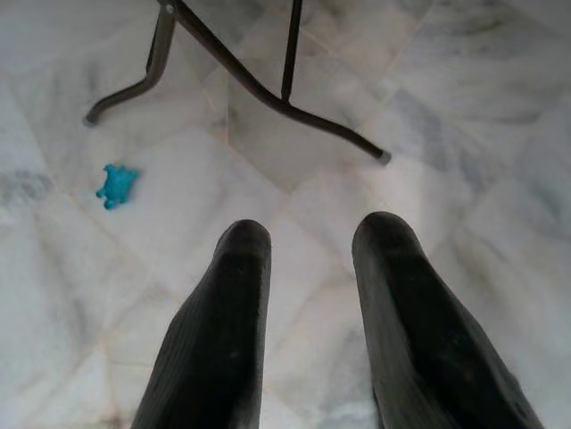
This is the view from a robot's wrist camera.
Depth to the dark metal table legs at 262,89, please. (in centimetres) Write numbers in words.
Fifty-five centimetres
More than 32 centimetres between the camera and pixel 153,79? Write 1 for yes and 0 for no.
1
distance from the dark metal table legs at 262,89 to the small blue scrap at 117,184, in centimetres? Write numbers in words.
Thirty-seven centimetres
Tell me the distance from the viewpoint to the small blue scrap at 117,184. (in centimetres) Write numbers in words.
Seventy-three centimetres
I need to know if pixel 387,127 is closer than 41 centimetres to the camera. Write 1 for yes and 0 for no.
0
